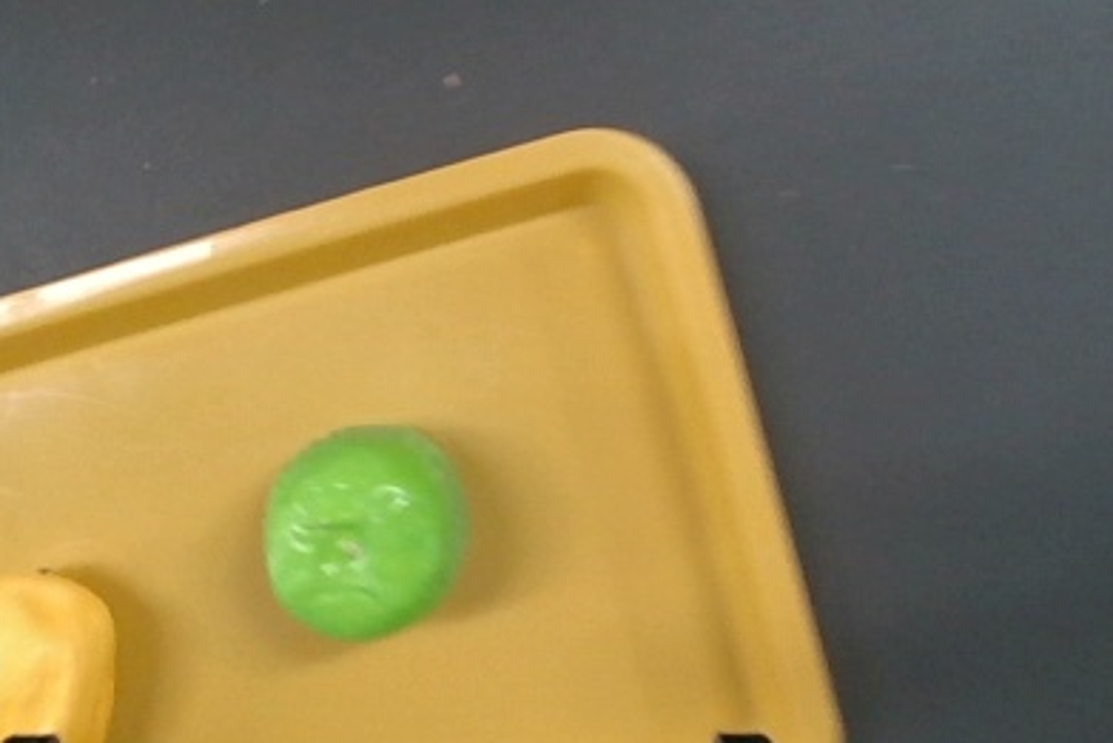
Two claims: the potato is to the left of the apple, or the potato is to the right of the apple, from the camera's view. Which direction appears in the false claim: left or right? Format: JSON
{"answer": "right"}
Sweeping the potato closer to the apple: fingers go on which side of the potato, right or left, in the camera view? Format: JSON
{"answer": "left"}
